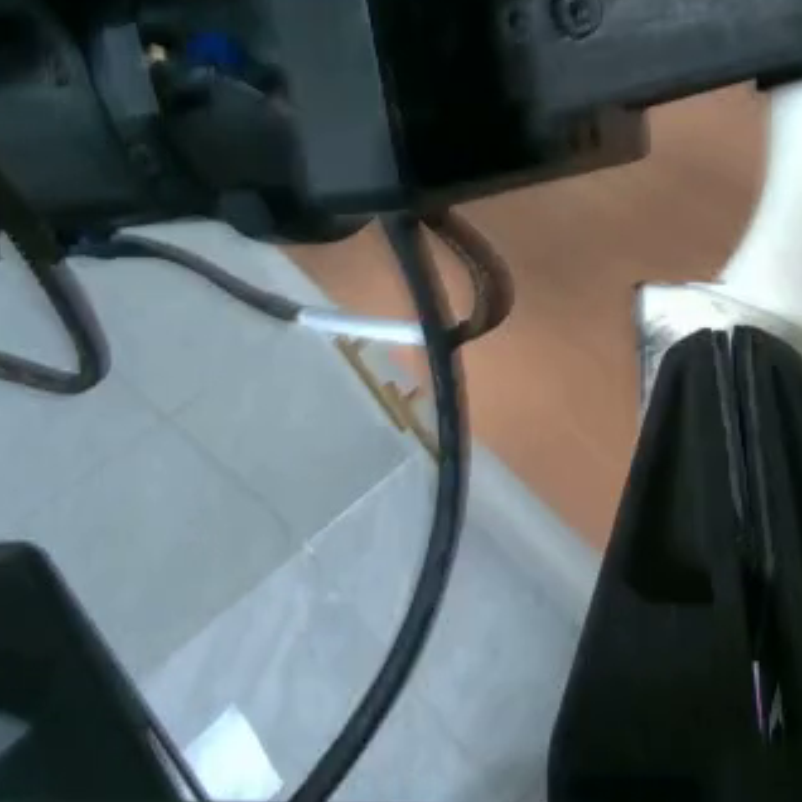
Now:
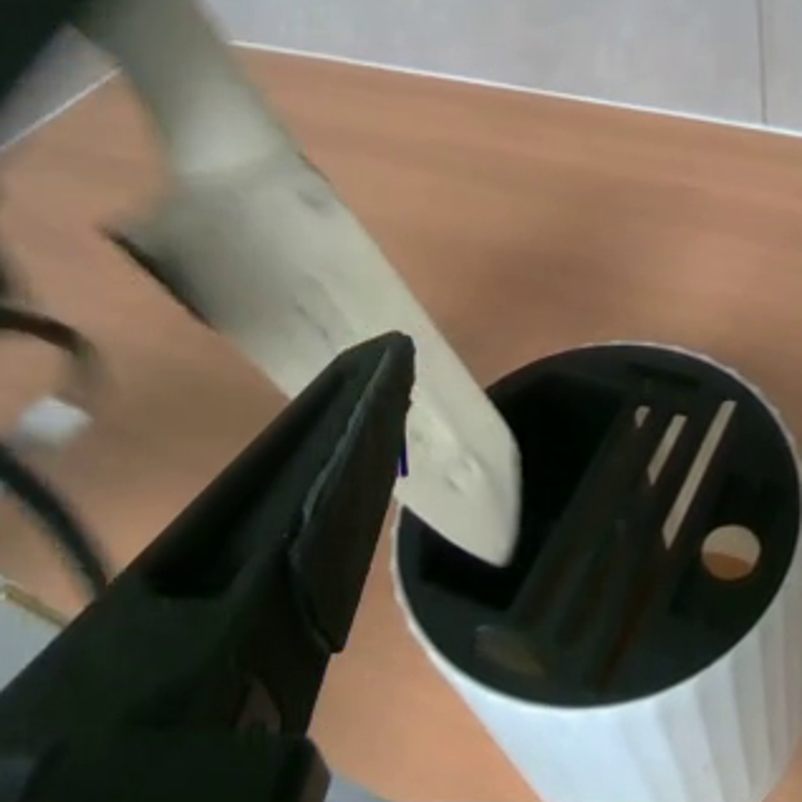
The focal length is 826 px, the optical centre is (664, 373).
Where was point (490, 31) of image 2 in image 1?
out of view
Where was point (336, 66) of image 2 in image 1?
out of view
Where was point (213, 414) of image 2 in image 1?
[552, 225]
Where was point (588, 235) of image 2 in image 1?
out of view
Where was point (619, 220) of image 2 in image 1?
out of view
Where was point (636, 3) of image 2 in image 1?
out of view
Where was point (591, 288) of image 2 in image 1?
out of view
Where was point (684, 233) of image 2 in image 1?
out of view
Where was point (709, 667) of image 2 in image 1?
out of view
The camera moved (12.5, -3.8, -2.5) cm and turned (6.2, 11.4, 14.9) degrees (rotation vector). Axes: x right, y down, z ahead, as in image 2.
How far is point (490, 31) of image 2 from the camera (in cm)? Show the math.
Match in image 1: out of view, so can't triangulate
Depth by eye ≈ 80.1 cm
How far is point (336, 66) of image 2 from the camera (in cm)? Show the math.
Match in image 1: out of view, so can't triangulate
Depth by eye ≈ 93.9 cm
